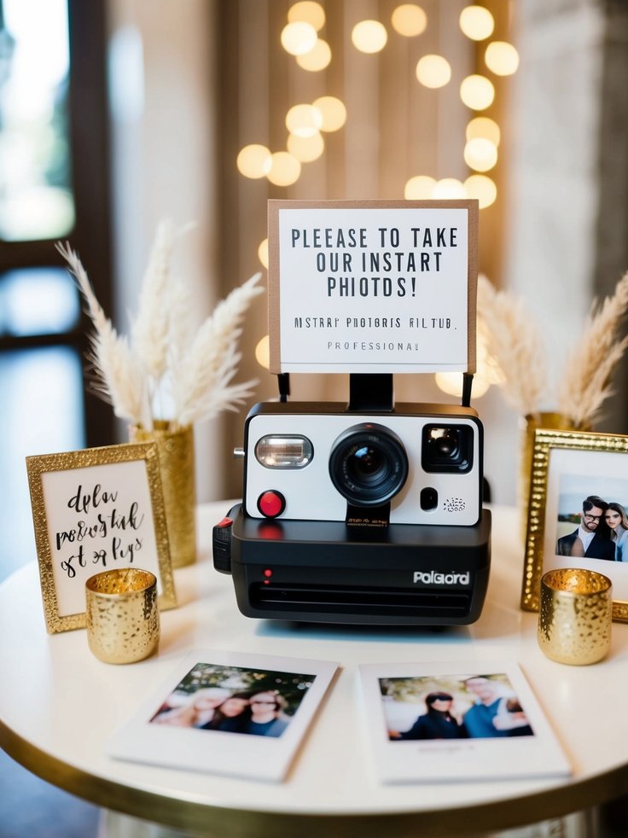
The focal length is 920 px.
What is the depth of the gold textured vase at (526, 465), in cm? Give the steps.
Endpoints: (568, 424), (522, 540)
True span ≈ 16.9 cm
Span in the image = √((568 - 522)² + (540 - 424)²) = 125 px
Depth = focal length × true span / span in the image = 920 × 16.9 / 125 = 124.4 cm
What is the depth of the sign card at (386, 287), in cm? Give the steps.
Endpoints: (267, 287), (476, 287)
True span ≈ 24.0 cm
Span in the image = 476 - 267 = 209 px
Depth = focal length × true span / span in the image = 920 × 24.0 / 209 = 105.6 cm
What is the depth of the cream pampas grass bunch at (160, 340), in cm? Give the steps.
Endpoints: (169, 224), (170, 423)
True span ≈ 26.0 cm
Span in the image = √((170 - 169)² + (423 - 224)²) = 199 px
Depth = focal length × true span / span in the image = 920 × 26.0 / 199 = 120.2 cm
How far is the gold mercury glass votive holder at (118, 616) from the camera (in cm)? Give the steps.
Endpoints: (122, 568), (122, 665)
True span ≈ 10.0 cm
Span in the image = 665 - 568 = 97 px
Depth = focal length × true span / span in the image = 920 × 10.0 / 97 = 94.8 cm
